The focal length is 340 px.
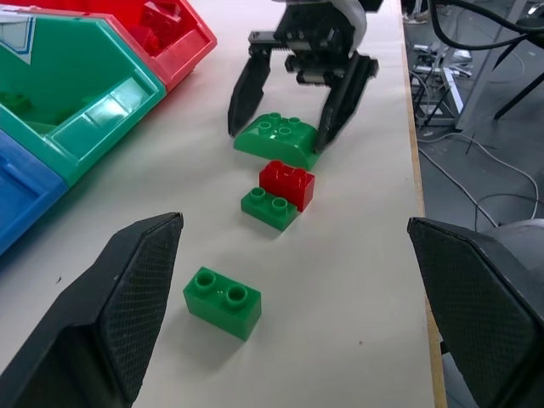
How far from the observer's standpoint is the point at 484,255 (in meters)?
0.07

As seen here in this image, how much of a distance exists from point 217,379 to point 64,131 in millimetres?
164

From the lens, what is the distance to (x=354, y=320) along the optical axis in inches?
6.33

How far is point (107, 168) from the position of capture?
0.801 feet

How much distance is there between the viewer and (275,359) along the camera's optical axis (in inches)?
5.88

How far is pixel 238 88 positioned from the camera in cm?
26.9

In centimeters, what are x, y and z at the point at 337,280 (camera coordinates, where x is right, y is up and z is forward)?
(3.5, -4.0, 17.8)

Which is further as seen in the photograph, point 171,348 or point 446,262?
point 171,348

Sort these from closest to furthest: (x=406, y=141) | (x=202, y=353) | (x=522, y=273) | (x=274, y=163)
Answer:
(x=522, y=273) < (x=202, y=353) < (x=274, y=163) < (x=406, y=141)

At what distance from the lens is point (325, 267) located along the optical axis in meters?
0.18

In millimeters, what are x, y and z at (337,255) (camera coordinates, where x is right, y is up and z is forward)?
(38, -28, 191)

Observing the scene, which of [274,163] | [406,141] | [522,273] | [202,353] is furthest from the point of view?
[406,141]

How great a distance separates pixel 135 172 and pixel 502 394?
0.777 ft

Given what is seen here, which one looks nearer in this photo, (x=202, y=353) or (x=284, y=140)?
(x=202, y=353)

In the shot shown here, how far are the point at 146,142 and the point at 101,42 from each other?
0.261 ft

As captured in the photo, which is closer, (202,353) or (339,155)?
(202,353)

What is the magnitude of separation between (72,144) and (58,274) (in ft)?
0.25

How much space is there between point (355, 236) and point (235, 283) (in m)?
0.08

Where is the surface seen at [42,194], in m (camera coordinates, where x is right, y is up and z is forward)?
(-0.119, 0.006, 0.174)

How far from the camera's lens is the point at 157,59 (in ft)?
0.90

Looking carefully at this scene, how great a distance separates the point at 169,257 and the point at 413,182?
19.3cm

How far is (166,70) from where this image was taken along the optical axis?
277 mm

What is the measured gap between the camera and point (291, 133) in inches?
9.53
